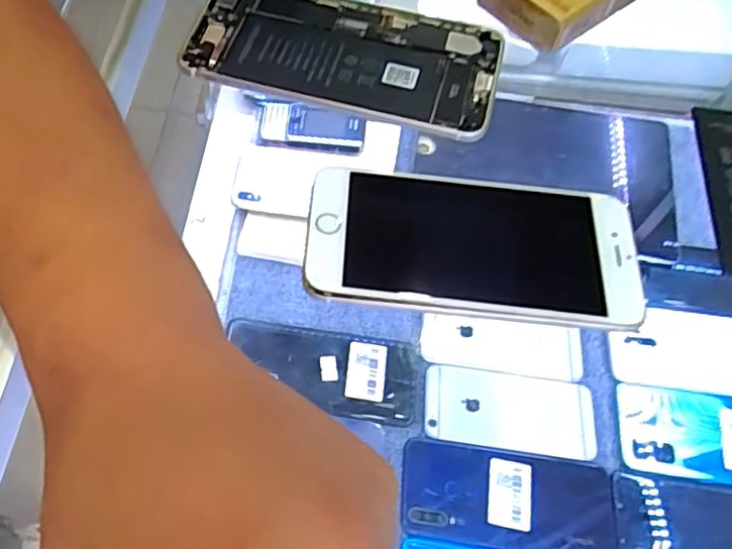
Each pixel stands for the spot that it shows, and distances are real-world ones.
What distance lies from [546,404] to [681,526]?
12.5 centimetres

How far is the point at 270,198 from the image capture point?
0.604 metres

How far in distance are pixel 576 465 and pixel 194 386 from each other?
0.436 metres

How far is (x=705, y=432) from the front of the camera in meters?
0.554

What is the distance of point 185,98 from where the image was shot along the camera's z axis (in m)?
0.684

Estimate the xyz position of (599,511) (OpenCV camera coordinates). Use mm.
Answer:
(169, 180, 511)

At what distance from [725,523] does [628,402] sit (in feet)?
0.349

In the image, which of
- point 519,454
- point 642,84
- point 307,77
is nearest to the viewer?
point 307,77

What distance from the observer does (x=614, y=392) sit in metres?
0.567

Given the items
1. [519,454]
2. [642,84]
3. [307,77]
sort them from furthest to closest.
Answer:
[642,84]
[519,454]
[307,77]

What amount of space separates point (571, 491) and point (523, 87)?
1.434 feet

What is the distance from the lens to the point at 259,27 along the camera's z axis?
0.339m

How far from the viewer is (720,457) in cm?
54.5

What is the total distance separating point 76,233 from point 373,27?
0.221 metres

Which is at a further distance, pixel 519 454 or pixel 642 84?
pixel 642 84

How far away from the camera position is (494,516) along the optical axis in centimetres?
49.4

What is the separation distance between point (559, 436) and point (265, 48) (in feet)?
1.257

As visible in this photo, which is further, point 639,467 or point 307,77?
point 639,467

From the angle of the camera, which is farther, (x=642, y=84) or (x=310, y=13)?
(x=642, y=84)

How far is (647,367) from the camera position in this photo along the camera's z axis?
578 mm

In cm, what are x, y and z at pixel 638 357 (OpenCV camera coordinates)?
(22.0, 7.2, 58.1)

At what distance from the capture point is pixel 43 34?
24.9 cm

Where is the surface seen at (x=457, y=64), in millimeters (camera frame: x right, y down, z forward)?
(42, -106, 343)
